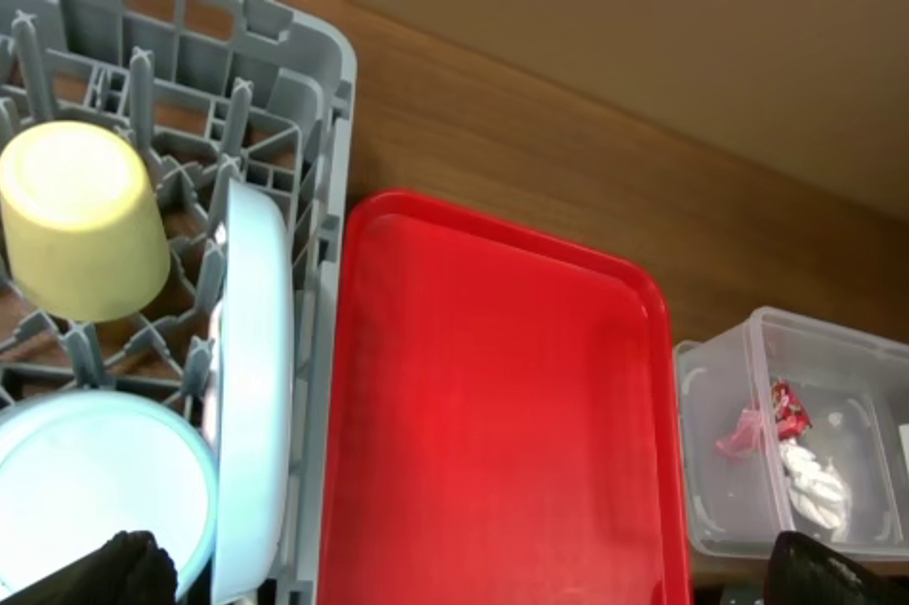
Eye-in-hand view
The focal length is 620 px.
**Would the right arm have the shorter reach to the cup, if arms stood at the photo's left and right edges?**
No

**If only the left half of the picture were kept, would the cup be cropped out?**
No

